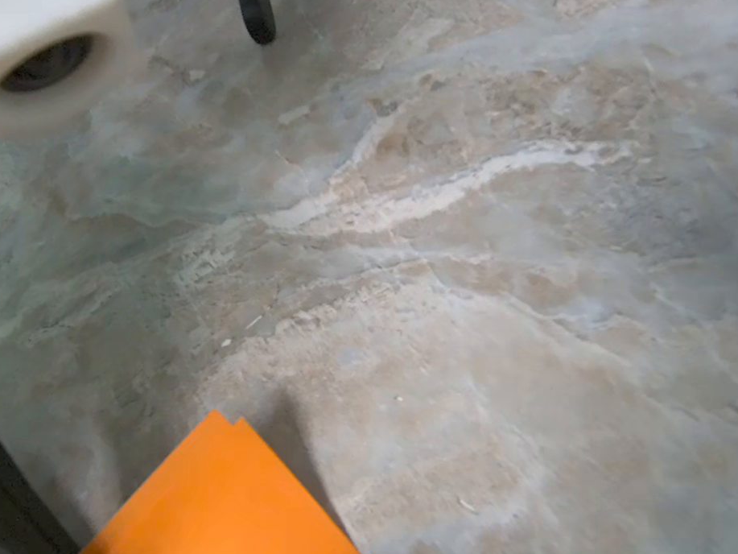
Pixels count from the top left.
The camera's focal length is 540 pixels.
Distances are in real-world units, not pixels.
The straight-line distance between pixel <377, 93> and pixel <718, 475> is 12.8 cm.
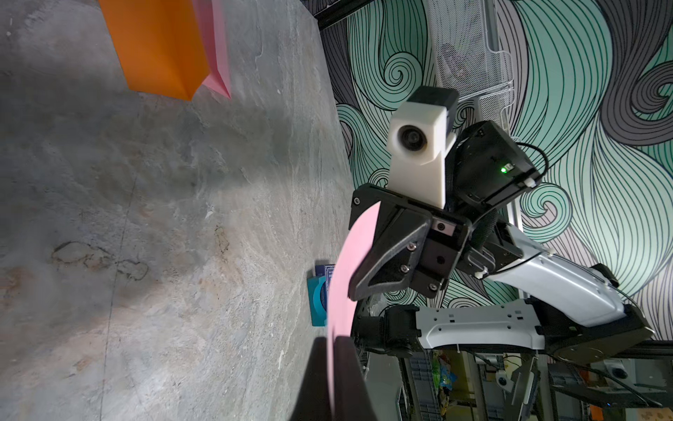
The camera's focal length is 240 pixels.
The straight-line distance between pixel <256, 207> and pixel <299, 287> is 14.5 cm.
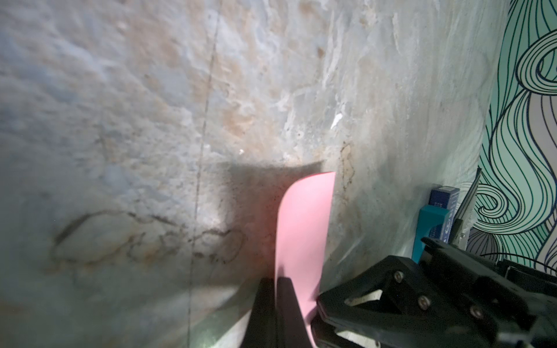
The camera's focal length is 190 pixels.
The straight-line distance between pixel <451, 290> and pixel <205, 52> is 17.9 cm.
